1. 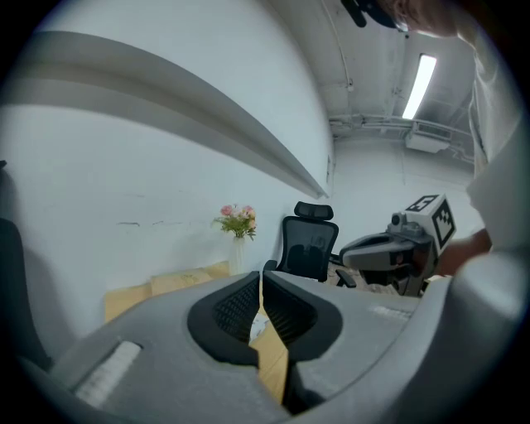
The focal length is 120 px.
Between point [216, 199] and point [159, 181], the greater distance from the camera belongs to point [216, 199].
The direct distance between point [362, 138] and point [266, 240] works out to 3826 mm.
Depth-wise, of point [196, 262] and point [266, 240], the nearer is point [196, 262].
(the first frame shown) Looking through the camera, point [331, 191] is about 3002 mm away.
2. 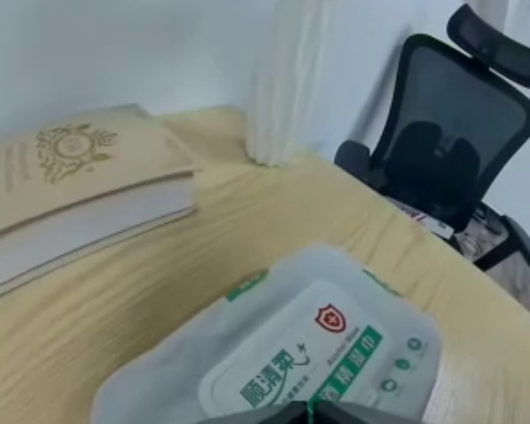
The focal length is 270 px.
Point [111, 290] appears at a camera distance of 167 mm.
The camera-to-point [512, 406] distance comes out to 130 mm.
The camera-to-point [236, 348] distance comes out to 111 mm.
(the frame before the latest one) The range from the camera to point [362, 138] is 2578 mm.
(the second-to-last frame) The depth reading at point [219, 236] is 635 mm.
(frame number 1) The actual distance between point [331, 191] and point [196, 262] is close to 3325 mm.
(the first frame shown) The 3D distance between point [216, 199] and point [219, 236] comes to 199 mm.
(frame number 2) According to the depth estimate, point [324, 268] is 165 mm from the camera.
